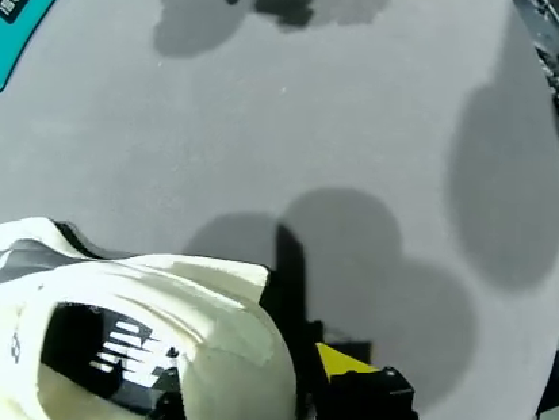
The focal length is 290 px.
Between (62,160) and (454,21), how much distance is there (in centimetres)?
35.6

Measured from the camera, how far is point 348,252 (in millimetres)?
158

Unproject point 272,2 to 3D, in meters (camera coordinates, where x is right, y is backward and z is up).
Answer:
(-0.008, -0.192, 0.174)

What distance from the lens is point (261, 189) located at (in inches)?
6.58

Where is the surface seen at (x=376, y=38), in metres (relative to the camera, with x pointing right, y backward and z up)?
(0.071, -0.182, 0.133)

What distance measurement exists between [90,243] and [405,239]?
208 mm

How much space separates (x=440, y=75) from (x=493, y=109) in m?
0.051

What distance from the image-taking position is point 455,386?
0.456 feet

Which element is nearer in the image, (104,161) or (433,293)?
(433,293)

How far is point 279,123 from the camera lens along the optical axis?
0.568 ft

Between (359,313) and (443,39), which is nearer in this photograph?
(359,313)

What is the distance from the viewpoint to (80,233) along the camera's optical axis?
0.170 m

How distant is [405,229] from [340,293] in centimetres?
5.4

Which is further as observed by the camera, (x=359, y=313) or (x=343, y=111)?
(x=343, y=111)

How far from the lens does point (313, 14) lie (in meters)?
0.188

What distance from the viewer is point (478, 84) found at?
173 mm

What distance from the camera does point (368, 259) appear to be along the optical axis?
0.516ft

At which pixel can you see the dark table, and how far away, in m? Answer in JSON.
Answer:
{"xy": [317, 95], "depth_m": 0.175}
